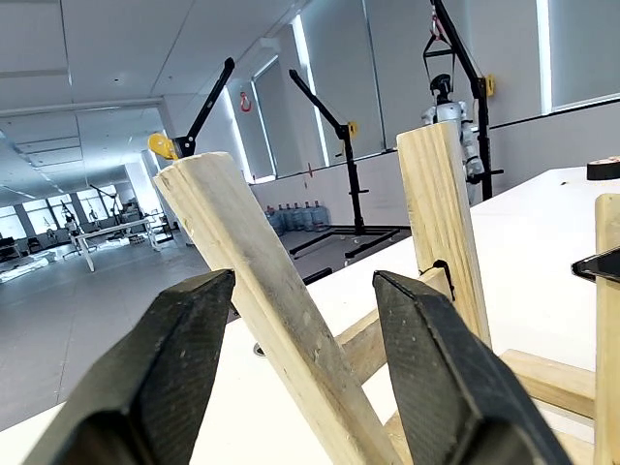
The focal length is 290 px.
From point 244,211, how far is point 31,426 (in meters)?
0.45

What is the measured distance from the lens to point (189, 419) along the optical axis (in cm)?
6.8

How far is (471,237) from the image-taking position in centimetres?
19.7

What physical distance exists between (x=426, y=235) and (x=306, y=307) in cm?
12.8

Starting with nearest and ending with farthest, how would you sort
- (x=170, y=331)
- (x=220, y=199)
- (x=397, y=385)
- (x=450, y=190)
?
(x=170, y=331) < (x=397, y=385) < (x=220, y=199) < (x=450, y=190)

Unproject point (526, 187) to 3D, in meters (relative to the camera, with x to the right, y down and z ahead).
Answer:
(0.717, -0.221, 0.977)

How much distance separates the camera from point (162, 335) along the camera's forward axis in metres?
0.06

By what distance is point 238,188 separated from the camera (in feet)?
0.36

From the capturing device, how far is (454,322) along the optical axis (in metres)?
0.07

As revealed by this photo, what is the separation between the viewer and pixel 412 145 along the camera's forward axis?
203mm

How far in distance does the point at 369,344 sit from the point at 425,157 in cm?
13.0

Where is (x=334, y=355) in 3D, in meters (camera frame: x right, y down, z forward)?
(0.010, 0.042, 0.123)

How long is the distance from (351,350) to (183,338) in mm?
94

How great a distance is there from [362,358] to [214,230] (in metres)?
0.09

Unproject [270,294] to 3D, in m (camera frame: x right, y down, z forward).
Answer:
(-0.015, 0.015, 0.110)

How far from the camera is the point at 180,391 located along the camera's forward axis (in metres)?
0.06

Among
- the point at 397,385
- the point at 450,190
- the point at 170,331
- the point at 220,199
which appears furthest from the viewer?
the point at 450,190

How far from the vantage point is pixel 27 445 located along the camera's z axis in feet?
1.04

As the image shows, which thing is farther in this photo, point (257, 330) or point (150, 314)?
point (257, 330)

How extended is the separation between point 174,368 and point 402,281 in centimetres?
6.3

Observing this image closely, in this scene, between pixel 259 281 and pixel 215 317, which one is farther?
pixel 259 281

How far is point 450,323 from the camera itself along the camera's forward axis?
66 millimetres

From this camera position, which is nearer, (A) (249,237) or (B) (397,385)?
(B) (397,385)
